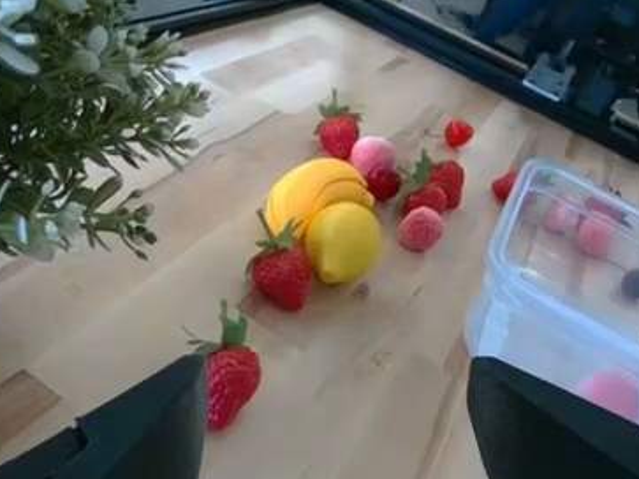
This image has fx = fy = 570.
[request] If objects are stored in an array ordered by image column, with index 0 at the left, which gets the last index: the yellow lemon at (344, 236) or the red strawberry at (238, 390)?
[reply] the yellow lemon
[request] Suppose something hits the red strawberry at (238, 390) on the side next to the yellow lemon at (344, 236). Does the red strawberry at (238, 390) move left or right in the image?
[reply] left
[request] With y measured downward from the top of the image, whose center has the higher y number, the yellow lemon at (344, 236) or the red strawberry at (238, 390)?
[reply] the red strawberry
